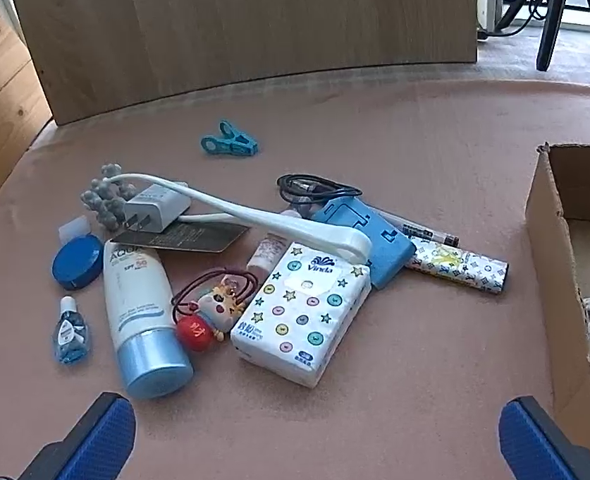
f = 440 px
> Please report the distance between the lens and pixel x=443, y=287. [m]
0.260 meters
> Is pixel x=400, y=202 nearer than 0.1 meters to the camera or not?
No
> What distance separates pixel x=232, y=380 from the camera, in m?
0.247 meters
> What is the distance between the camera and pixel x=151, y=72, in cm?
48.7 centimeters
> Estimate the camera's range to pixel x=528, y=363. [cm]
21.5 centimeters
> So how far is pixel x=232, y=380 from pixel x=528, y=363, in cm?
17.4 centimeters
